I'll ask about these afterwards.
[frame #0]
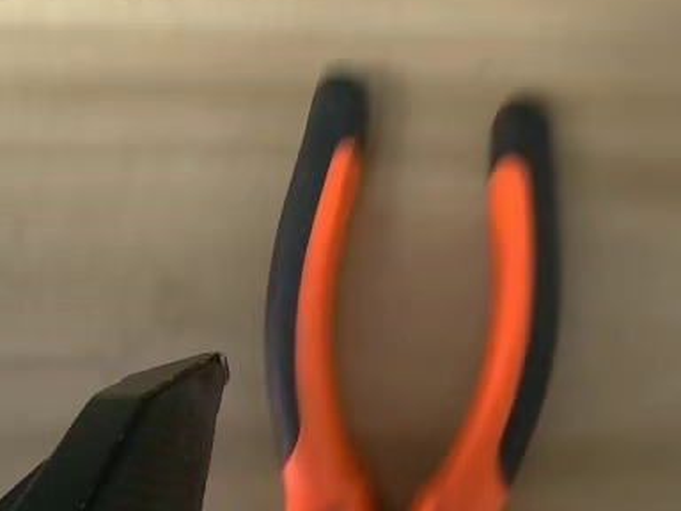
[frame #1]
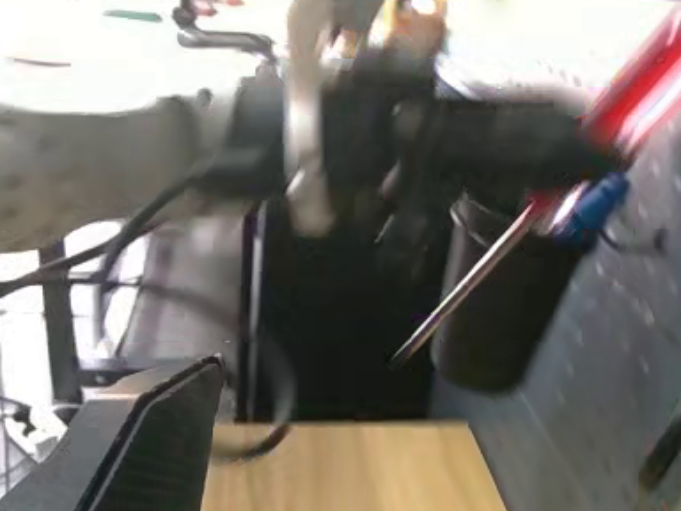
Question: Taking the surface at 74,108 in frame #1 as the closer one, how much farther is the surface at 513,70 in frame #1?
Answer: Around 35.9 centimetres deeper.

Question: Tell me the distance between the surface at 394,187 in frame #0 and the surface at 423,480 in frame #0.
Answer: Estimated: 6.4 centimetres.

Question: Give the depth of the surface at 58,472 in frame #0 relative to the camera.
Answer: Its depth is about 6.9 centimetres.

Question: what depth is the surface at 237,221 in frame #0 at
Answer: That's 15.7 centimetres.

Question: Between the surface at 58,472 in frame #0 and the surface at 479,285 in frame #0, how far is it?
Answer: The distance is about 10.0 centimetres.

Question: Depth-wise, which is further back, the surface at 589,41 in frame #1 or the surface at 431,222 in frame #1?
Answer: The surface at 589,41 in frame #1 is farther.

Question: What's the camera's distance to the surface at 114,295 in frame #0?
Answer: Estimated at 15.8 centimetres.

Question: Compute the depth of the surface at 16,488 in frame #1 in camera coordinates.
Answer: 7.0 centimetres or so.

